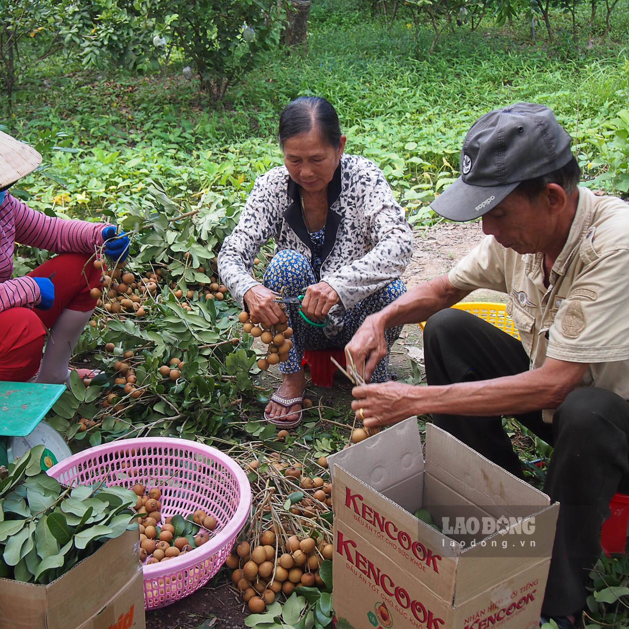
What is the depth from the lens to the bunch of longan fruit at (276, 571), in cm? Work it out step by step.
Edge pixels: (233, 583), (328, 542)
Real size parallel to the image plane ≈ 28.4 cm
Apparent size = √((328 - 233)² + (583 - 542)²) = 103 px
Focal length ≈ 680 px
Distance = focal length · real size / apparent size = 680 · 28.4 / 103 = 187.5 cm
